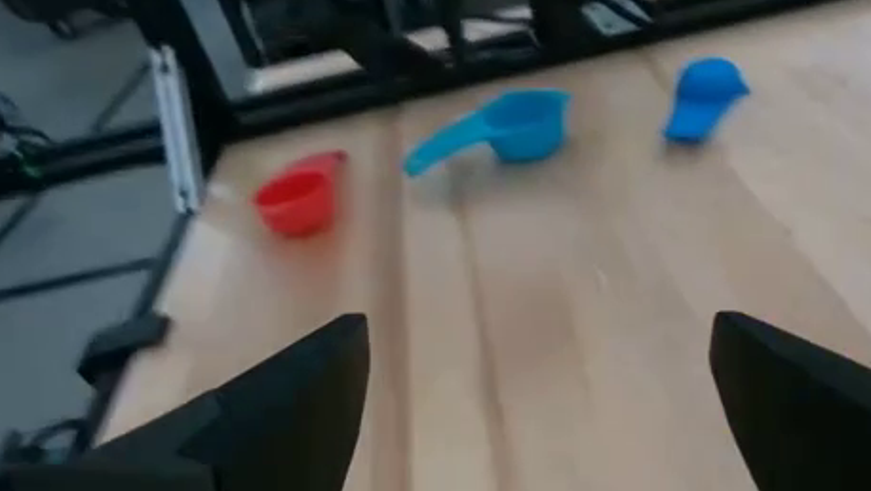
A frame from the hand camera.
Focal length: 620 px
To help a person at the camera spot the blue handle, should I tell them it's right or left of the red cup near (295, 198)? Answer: right
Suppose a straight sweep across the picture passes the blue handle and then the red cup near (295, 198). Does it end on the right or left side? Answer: left
